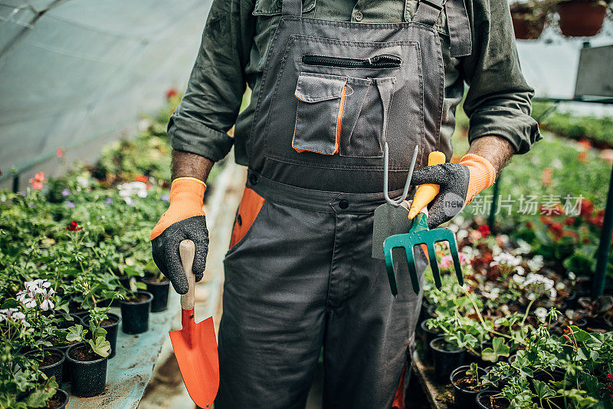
What's the distance from my viewpoint to the jacket cuff @ (x=505, y=127)? Measure in metres. No need to be exact. Answer: Estimated at 1.05 metres.
How big is the black plastic pot @ (x=86, y=374) along its longest side? Measure in metres. No need to be exact. Answer: 0.09 metres, roughly.
What's the minimum gripper opening that fits around the garden fork? Measure in metres. No need to be exact. Answer: It measures about 0.10 metres.
I want to know how far the garden fork @ (x=423, y=239) is from the orange glove cuff @ (x=181, y=203). Measure in metres. No need to be exact. Answer: Best guess: 0.39 metres.
